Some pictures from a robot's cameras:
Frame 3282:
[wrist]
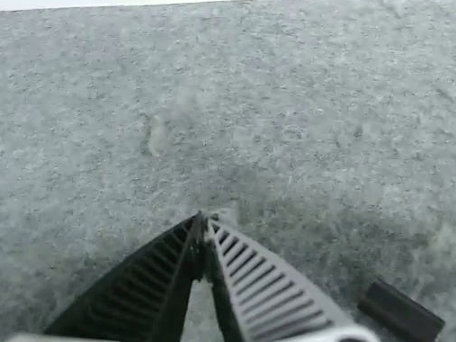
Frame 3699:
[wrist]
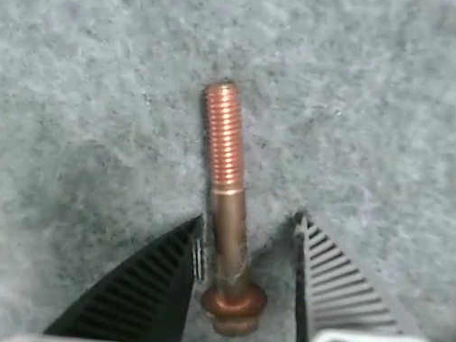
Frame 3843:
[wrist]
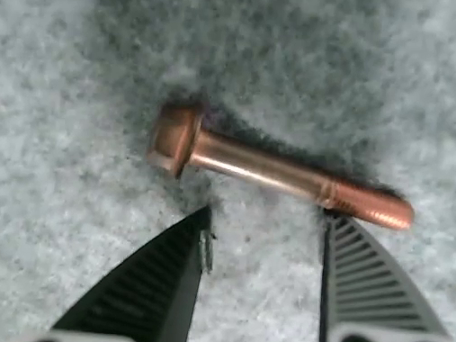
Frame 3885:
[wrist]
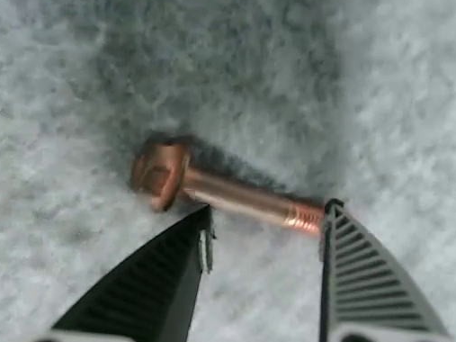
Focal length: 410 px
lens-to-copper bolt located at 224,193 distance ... 11.9 cm
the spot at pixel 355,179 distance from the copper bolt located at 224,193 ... 4.5 cm
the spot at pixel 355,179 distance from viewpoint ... 13.3 cm
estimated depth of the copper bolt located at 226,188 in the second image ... 11.2 cm
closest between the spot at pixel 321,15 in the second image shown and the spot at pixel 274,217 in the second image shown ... the spot at pixel 321,15 in the second image shown
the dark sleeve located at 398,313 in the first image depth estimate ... 18.2 cm
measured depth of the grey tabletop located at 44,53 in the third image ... 9.8 cm
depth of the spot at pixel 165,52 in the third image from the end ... 10.6 cm
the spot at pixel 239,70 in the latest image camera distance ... 11.2 cm
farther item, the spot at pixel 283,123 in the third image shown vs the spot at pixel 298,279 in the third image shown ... the spot at pixel 298,279 in the third image shown
